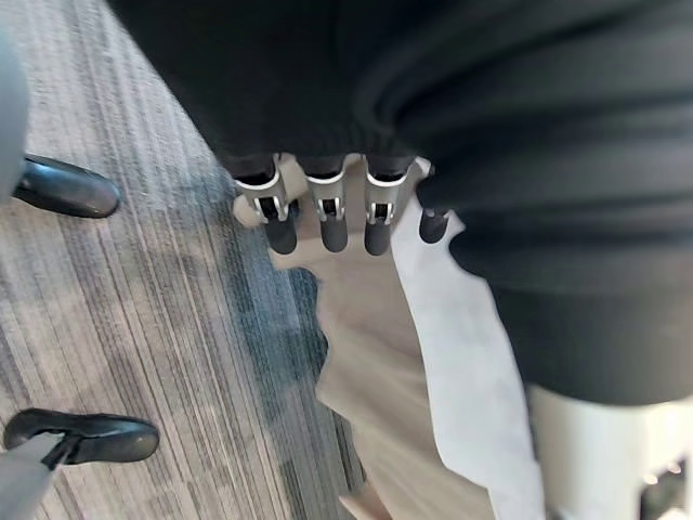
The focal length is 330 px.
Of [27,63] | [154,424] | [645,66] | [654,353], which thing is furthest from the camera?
[154,424]

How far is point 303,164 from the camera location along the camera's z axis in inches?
4.78

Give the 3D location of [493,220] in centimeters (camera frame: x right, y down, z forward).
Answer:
(3.0, -1.1, 7.3)

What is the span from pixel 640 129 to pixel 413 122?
0.116 feet

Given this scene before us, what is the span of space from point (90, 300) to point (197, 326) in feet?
0.47

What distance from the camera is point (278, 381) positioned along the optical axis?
59.9cm

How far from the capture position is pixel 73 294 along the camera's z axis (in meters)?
0.45

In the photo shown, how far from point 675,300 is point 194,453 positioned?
661 millimetres

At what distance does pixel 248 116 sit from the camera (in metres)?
0.07

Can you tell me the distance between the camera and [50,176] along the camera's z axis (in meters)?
0.40

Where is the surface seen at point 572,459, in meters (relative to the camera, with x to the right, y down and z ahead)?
(0.059, 0.051, 0.089)

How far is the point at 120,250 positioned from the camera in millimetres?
471

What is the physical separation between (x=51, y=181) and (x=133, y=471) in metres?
0.44

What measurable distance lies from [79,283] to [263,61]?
0.54 m

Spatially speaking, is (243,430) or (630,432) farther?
(243,430)

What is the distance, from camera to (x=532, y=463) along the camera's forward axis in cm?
15.5

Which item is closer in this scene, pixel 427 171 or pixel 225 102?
pixel 225 102

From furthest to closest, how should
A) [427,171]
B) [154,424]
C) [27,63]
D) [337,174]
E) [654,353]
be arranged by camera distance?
[154,424] > [27,63] > [427,171] > [337,174] > [654,353]

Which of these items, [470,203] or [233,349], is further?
[233,349]

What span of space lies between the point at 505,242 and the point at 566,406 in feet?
0.16

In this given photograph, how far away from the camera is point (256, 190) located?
118 mm

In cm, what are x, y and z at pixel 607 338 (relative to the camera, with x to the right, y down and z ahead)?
(5.4, 1.4, 7.0)

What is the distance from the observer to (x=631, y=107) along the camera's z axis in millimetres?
47
